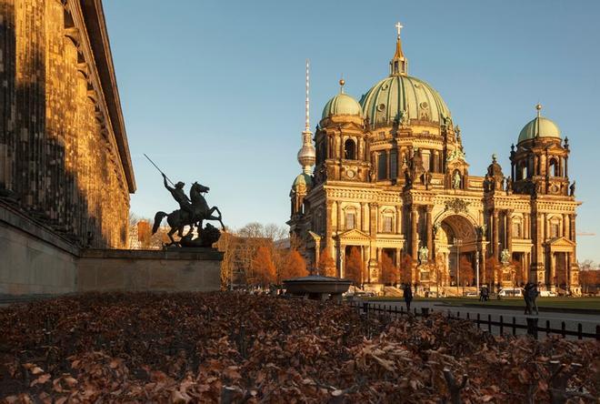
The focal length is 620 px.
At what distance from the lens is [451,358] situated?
556cm

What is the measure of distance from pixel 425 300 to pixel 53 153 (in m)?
47.3

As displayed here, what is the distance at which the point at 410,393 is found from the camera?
187 inches

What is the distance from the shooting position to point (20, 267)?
14.0 metres

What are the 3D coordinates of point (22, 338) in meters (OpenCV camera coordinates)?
(-4.04, 1.99, 9.01)

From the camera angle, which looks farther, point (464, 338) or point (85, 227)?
point (85, 227)

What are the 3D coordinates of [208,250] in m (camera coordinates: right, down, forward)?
(-4.31, 2.30, 29.22)

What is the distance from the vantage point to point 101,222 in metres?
43.1

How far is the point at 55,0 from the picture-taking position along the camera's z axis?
70.1ft

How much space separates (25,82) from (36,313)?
856cm

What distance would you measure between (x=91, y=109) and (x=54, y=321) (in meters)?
23.7

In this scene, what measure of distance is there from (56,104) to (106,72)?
13931mm

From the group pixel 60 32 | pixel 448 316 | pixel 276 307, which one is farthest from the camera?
pixel 60 32

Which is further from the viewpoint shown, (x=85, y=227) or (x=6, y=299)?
(x=85, y=227)

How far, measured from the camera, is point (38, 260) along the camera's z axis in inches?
641

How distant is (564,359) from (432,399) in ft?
7.31

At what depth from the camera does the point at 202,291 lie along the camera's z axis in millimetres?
26266

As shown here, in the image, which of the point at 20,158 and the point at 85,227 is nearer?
the point at 20,158

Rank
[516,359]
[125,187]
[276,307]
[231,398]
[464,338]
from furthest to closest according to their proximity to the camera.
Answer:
1. [125,187]
2. [276,307]
3. [464,338]
4. [516,359]
5. [231,398]

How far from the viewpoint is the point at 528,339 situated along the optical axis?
7996 millimetres

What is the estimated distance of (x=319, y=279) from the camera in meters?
30.1

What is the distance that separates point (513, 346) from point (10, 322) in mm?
7441

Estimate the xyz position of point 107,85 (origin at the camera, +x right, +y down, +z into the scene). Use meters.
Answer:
(-11.72, -7.06, 37.72)
